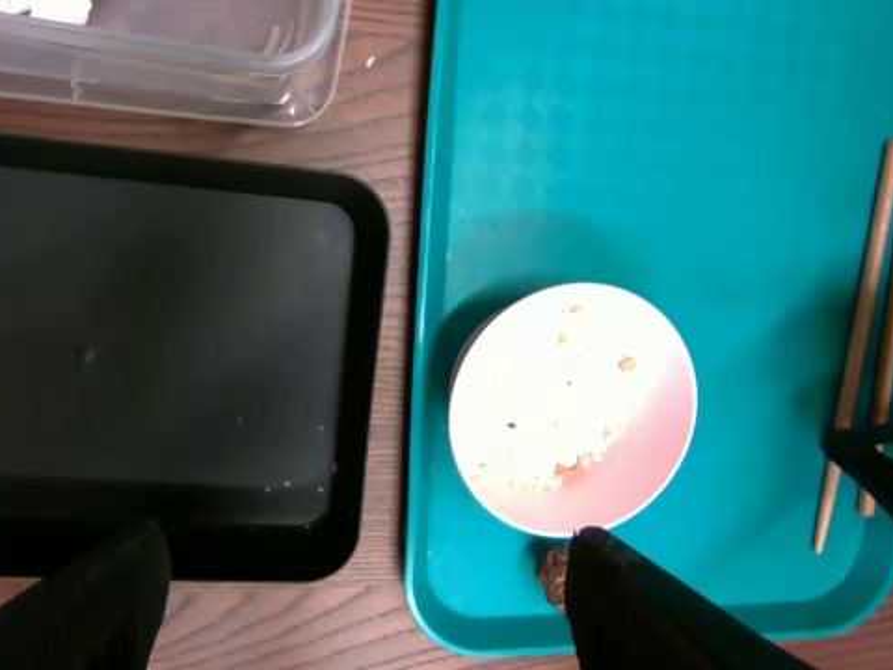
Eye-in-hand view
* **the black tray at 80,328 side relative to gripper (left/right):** left
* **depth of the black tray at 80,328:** 11.2 in
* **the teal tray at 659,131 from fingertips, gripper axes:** right by 5.9 in, then up by 1.2 in, then forward by 10.2 in
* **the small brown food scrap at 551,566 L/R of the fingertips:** right
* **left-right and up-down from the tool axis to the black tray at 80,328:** left by 5.4 in, then down by 1.9 in
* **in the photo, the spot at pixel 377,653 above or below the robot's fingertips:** below
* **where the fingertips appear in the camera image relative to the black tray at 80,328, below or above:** below
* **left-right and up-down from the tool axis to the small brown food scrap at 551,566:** right by 3.8 in, then down by 7.1 in
